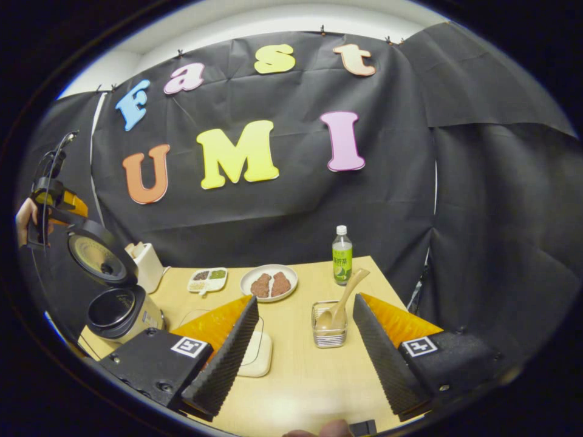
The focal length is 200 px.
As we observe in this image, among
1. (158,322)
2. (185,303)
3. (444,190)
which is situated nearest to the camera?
(158,322)

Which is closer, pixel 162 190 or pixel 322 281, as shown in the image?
pixel 322 281

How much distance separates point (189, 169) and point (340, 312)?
85.5cm

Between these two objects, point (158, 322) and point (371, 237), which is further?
point (371, 237)

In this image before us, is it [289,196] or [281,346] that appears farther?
[289,196]

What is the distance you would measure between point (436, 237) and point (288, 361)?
92.5 centimetres

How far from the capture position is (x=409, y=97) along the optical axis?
2.252 ft

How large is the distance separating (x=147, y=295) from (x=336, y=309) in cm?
49.6

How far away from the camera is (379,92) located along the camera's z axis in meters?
0.698

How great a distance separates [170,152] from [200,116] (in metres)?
0.233

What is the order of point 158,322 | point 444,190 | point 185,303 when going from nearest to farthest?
point 158,322
point 185,303
point 444,190

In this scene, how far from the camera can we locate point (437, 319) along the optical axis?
2.439 ft

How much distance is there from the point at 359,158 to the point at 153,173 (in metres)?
0.964

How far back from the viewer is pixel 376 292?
0.521 metres

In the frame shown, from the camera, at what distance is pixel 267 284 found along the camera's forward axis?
0.631 meters

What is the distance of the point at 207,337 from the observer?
77 mm

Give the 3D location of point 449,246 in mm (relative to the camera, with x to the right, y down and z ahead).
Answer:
(760, 147, 705)

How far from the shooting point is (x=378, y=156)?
2.596ft

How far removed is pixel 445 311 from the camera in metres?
0.694

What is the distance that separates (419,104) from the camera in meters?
0.689

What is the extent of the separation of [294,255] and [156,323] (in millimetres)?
685

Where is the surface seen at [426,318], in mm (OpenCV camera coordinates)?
(831, 708, 849)

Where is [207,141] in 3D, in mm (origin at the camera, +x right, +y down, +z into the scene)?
(-387, -396, 768)
